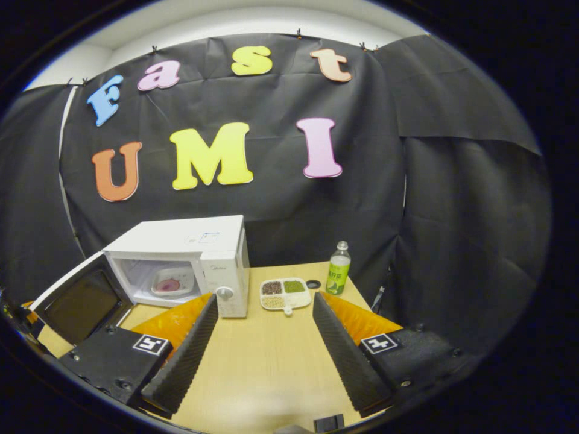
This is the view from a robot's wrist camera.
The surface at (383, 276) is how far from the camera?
1003 millimetres
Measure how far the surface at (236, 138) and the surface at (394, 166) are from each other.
751 millimetres
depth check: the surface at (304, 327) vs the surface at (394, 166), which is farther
the surface at (394, 166)
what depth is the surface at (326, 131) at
760 millimetres
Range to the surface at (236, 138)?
738 millimetres
